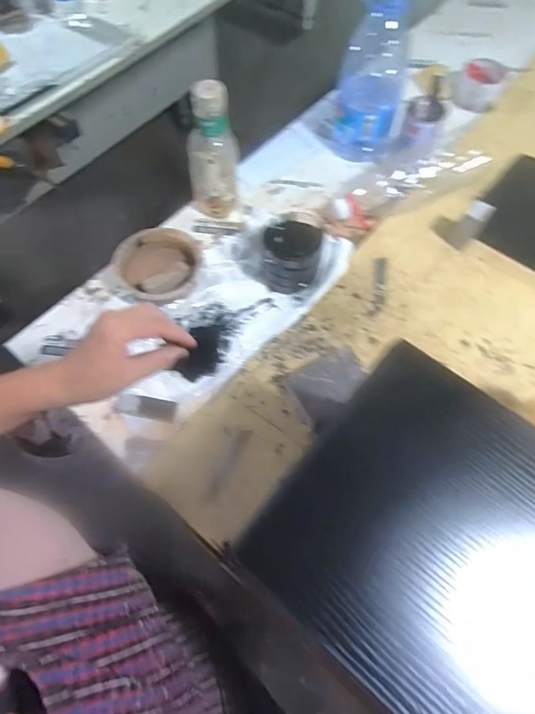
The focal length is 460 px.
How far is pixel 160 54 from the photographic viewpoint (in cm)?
161.3

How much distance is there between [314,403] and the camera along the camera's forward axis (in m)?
0.584

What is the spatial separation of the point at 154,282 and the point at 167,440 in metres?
0.239

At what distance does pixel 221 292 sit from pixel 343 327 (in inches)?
7.51

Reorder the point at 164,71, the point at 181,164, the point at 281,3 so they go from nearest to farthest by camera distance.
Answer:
the point at 281,3 < the point at 164,71 < the point at 181,164

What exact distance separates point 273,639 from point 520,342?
104.6 cm

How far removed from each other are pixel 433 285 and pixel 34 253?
1.732 m

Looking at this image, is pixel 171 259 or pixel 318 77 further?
pixel 318 77

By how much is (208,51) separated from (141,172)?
24.68 inches

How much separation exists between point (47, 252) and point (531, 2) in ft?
5.869

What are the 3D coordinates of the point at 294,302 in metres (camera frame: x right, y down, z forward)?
(0.041, -0.082, 0.699)

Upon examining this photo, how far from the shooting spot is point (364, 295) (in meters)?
0.694

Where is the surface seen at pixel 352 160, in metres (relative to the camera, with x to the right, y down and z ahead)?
(0.159, -0.370, 0.870)

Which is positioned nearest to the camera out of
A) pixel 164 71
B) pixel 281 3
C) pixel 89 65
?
pixel 89 65

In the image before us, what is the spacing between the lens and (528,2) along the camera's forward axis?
3.565 ft

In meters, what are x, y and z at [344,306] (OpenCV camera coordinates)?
(0.112, -0.074, 0.684)

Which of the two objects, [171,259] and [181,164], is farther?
[181,164]

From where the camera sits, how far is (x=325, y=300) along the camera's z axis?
0.690m

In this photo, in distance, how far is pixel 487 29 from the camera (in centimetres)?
108.3

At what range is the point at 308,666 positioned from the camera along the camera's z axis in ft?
4.162

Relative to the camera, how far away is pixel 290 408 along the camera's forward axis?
611mm

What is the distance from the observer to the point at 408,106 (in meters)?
0.735

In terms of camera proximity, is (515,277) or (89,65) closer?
(515,277)
